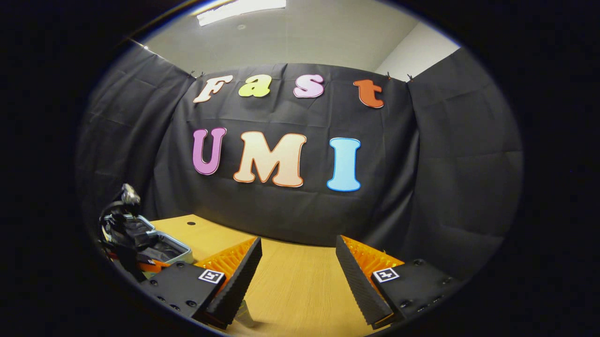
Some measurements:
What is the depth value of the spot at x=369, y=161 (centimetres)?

The depth is 73.5 cm.

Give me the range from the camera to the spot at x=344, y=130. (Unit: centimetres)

76.7 cm from the camera.

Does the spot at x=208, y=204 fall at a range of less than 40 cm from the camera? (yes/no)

No

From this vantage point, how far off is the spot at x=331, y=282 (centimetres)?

38.5 cm from the camera.

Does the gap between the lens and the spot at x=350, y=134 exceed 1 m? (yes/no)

No

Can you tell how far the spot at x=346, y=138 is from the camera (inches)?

It's roughly 29.9 in from the lens.

